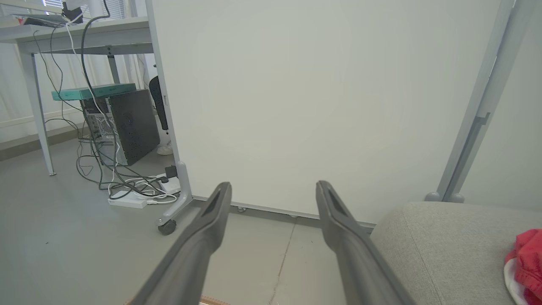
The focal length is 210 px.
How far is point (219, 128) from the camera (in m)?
0.766
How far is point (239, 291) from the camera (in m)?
0.617
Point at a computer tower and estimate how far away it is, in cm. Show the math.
Pixel: (127, 107)
Edges: (114, 95), (131, 164)
Apparent size = √((131 − 114)² + (164 − 95)²) = 71 px
Real size ≈ 46.3 cm
Depth = focal length × real size ÷ apparent size = 210 × 46.3 ÷ 71 = 136.9 cm
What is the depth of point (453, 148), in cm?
60.9
